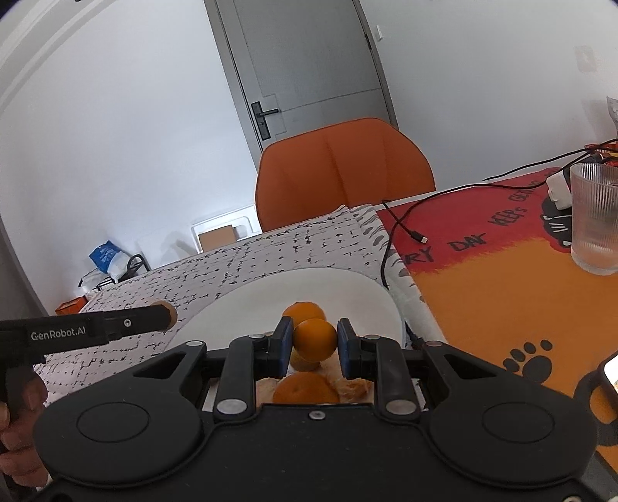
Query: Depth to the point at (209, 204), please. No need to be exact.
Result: 6 feet
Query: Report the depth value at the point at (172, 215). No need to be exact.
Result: 6 feet
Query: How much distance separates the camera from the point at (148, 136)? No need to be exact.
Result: 5 feet
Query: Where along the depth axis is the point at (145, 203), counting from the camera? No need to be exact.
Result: 5 feet
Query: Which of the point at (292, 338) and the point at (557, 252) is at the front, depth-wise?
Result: the point at (292, 338)
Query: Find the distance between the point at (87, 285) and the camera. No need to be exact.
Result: 5 feet
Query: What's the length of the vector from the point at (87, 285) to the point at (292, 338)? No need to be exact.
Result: 8 feet
